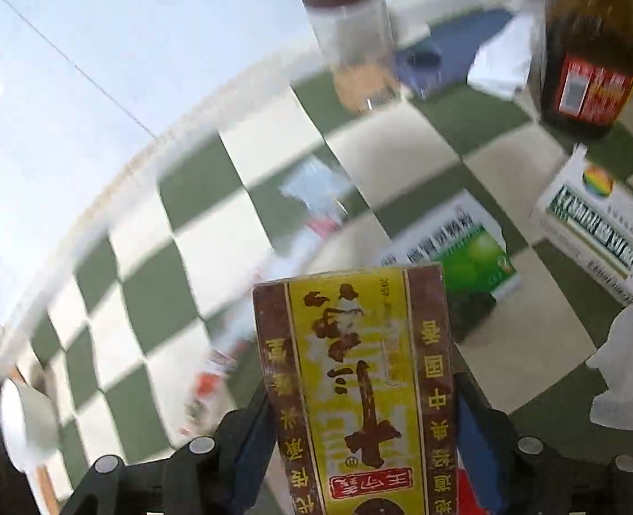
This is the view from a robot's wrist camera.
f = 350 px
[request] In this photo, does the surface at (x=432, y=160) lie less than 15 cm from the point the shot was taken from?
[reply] no
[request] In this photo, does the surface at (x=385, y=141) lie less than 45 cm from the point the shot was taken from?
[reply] yes
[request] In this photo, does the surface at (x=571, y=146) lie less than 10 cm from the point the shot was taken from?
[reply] no
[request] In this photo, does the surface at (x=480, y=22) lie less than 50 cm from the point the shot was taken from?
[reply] yes
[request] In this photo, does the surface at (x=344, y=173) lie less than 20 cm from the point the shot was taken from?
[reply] no
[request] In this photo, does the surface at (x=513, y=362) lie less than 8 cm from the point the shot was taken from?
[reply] no
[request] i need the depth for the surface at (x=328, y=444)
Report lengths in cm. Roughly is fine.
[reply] 9 cm
